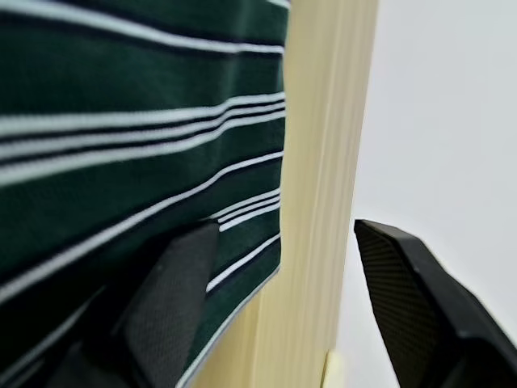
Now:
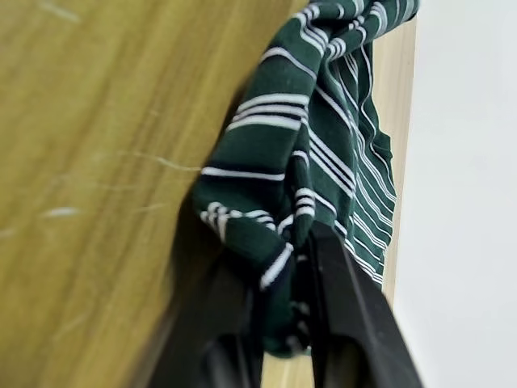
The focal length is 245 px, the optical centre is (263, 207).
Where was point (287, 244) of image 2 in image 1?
moved
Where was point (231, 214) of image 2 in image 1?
moved
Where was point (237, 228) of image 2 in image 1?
moved
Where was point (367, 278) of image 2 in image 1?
on the gripper
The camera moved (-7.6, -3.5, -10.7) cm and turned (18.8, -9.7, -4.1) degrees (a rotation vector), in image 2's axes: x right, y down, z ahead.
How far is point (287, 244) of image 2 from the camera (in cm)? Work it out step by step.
In image 1: it moved, so can't triangulate
Depth by eye ≈ 6.7 cm
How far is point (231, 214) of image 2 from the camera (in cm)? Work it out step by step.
In image 1: it moved, so can't triangulate
Depth by eye ≈ 7.0 cm
